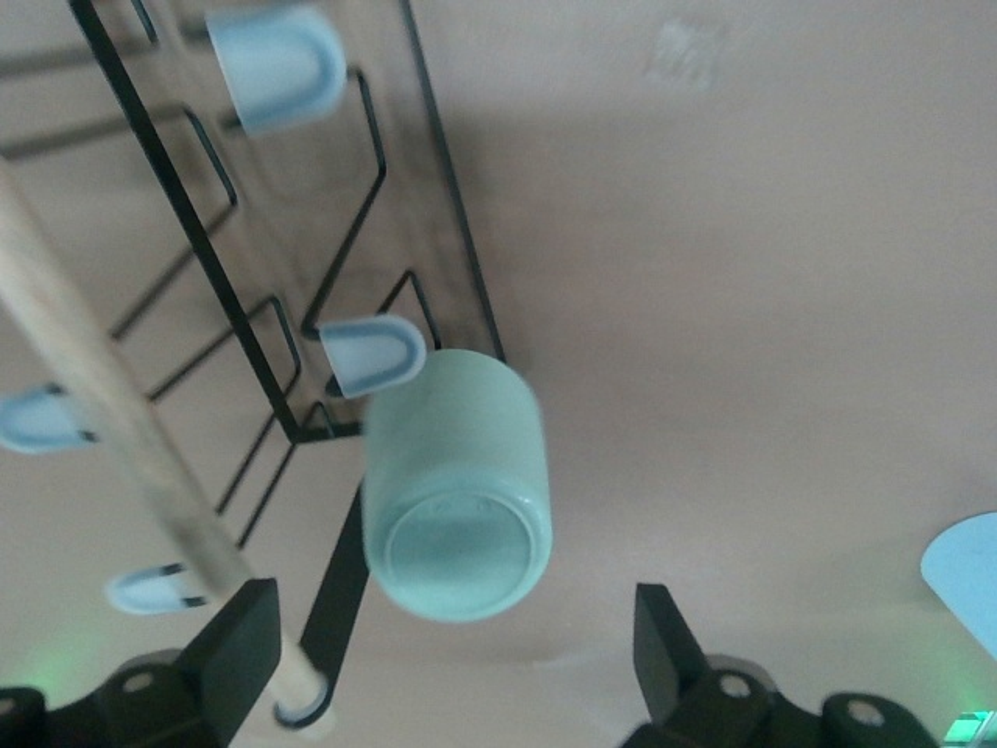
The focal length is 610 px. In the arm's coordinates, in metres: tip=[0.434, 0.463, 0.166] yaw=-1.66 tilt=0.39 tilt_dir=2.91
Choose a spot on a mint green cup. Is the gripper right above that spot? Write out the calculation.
Mint green cup: pixel (458, 536)
Going straight down, the gripper lands at: (475, 495)
Gap right in the image ≈ -0.007 m
Gap up in the image ≈ -0.017 m
Image right, in the arm's axes = (cos(yaw), sin(yaw)) = (cos(-1.66), sin(-1.66)) = (-0.089, -0.996)
Image up, in the arm's axes = (-sin(yaw), cos(yaw)) = (0.996, -0.089)
Move = gap right × image right + gap up × image up = -0.007 × (-0.089, -0.996) + (-0.017) × (0.996, -0.089) = (-0.016, 0.008) m
Goal = tip + move = (0.434, 0.463) + (-0.016, 0.008) = (0.418, 0.471) m
Length of the move = √((-0.016)² + 0.008²) = 0.018 m
Lined up (within 0.02 m)? 0.018 < 0.02, so yes
